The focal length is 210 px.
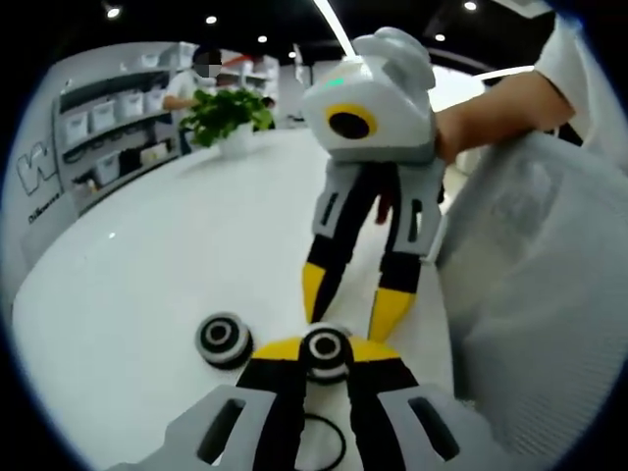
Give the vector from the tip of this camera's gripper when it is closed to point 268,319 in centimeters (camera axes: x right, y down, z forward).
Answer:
(-4.6, 0.5, 4.3)

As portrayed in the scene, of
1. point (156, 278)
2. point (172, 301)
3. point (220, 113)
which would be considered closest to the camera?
point (172, 301)

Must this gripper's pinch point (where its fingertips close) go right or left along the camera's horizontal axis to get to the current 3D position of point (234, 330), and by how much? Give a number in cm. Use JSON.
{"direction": "left", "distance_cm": 6.4}

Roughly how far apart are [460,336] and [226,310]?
0.715 ft

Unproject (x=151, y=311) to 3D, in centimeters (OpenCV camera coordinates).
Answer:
(-17.2, 7.1, 15.1)

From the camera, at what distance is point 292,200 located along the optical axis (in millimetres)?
347

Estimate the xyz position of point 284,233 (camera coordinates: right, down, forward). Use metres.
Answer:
(-0.047, -0.011, 0.265)

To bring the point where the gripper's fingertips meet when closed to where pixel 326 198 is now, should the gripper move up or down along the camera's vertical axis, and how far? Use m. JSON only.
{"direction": "up", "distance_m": 0.091}

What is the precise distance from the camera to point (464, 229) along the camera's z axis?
212 millimetres

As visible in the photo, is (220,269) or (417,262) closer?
(417,262)

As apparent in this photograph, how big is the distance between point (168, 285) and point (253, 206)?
0.192 m

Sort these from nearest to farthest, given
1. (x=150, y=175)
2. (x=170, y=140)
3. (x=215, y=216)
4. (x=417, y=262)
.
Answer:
1. (x=417, y=262)
2. (x=215, y=216)
3. (x=150, y=175)
4. (x=170, y=140)

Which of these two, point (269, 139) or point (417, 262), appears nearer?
point (417, 262)

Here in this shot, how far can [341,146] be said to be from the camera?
12.1 centimetres

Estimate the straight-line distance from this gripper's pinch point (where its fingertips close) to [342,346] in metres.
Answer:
0.013

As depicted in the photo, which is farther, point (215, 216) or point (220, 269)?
point (215, 216)

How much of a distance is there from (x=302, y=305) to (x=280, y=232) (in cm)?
12.2

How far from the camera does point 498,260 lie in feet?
0.489

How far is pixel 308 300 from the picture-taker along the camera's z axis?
150mm

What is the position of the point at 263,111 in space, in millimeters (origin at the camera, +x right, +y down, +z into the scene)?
(-206, -471, 628)

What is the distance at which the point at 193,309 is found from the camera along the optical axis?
0.529ft

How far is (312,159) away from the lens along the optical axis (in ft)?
1.951

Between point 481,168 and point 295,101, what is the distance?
497.5 centimetres

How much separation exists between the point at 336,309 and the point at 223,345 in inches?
3.70

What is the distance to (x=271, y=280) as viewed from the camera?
19.6 cm

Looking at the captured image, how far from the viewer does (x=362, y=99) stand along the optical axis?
8.3 cm

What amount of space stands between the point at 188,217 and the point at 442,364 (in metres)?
0.402
